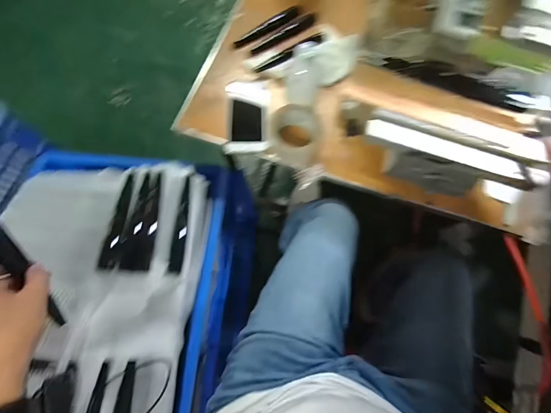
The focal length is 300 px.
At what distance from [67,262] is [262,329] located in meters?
0.34

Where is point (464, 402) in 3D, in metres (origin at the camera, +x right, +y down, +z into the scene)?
(0.311, 0.321, 0.503)

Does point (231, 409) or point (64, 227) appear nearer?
point (231, 409)

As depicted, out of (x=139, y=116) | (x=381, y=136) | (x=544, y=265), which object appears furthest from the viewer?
(x=139, y=116)

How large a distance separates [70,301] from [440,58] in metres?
0.68

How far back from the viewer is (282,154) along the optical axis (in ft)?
1.81

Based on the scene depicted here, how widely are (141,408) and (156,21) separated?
5.570 ft

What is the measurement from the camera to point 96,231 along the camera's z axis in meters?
0.53

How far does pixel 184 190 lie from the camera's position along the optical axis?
56.4cm

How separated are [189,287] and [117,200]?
0.20 m

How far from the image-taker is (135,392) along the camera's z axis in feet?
1.59

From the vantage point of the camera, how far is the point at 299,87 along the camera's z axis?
1.659ft

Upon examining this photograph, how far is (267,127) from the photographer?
57.3 centimetres

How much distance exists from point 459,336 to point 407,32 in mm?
518

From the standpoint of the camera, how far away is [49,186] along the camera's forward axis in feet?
1.82

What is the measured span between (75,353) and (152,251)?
0.584ft

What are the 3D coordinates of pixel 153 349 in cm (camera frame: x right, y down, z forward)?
(-19.6, 23.0, 51.0)

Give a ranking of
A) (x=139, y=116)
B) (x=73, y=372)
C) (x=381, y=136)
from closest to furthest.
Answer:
(x=381, y=136)
(x=73, y=372)
(x=139, y=116)

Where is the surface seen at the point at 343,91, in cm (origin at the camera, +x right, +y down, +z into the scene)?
(7.9, -13.3, 34.1)

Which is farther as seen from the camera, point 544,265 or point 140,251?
point 544,265

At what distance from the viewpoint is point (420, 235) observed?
99.1 centimetres

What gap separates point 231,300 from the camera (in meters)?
0.95

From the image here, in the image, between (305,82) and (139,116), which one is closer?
(305,82)
